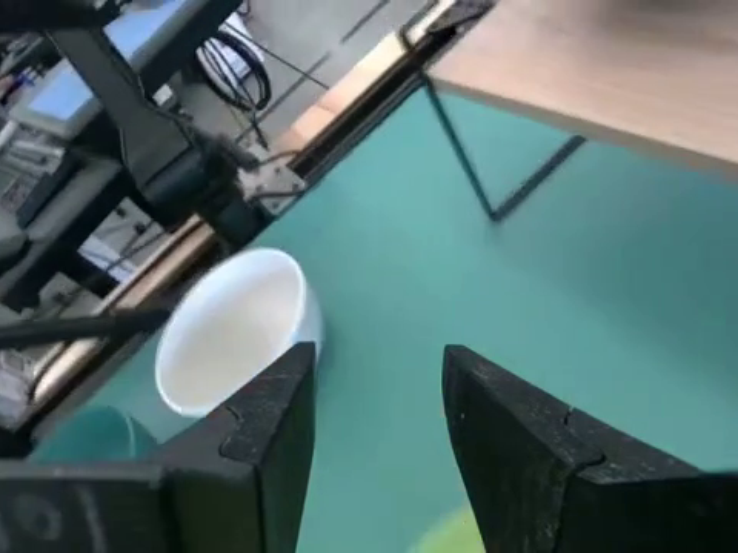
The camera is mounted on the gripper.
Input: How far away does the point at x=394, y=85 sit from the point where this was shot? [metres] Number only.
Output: 0.651
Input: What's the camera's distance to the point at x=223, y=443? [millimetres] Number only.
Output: 63
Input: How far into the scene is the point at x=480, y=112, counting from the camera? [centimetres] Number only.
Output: 53.5
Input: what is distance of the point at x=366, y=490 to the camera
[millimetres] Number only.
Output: 344
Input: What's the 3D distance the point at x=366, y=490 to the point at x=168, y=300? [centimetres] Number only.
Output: 36.4
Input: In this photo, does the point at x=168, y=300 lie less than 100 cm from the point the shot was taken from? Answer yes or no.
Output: Yes
